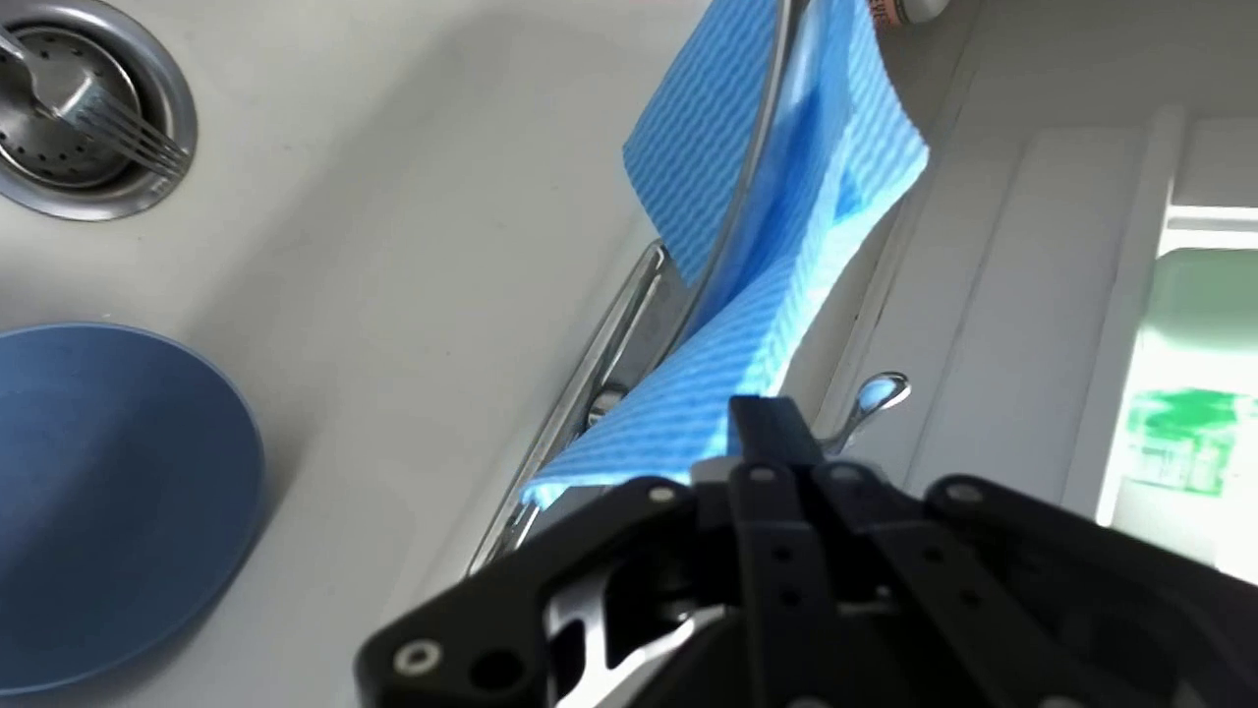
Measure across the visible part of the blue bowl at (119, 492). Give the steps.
Real span ≈ 16.0 cm
Opposite edges: (133, 329), (133, 658)
Span in pixels = 658 − 329 = 329 px
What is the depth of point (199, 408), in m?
0.39
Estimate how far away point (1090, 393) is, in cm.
41.2
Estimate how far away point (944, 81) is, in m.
0.61
